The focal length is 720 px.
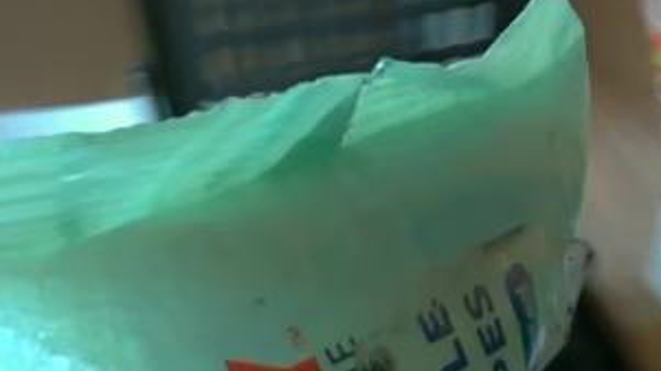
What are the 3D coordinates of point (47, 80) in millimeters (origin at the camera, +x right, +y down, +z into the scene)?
(-295, -110, 782)

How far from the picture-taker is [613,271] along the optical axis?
0.45m

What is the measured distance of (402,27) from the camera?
473 mm

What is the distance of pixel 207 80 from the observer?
1.470 ft

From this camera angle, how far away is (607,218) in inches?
17.66

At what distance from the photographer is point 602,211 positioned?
45.4cm

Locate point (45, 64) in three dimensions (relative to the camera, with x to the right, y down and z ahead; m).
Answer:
(-0.294, -0.125, 0.773)

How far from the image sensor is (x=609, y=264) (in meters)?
0.46

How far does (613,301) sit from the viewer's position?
45.9 cm

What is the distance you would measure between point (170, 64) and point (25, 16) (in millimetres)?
385

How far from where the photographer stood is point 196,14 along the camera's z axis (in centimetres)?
42.9

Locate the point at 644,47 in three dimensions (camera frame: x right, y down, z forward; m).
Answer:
(0.173, -0.076, 0.378)

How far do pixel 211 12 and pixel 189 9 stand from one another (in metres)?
0.01

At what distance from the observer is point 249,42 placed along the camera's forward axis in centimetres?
44.7
